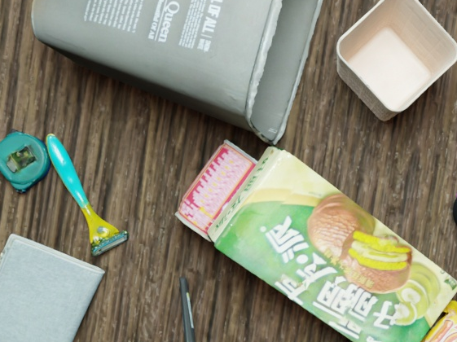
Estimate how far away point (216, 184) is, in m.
0.738
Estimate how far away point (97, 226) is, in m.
0.769
